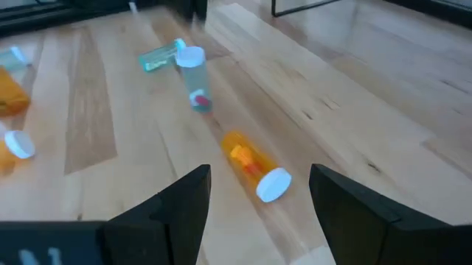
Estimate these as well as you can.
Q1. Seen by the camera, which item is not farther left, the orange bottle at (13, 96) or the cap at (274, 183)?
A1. The cap

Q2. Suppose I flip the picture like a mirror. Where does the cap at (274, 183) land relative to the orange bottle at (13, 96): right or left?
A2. Left

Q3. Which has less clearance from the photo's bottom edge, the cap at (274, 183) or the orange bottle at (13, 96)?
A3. The cap

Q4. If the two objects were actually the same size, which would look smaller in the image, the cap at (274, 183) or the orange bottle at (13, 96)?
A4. The orange bottle

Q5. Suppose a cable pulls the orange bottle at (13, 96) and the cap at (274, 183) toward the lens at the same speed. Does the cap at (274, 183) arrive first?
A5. Yes

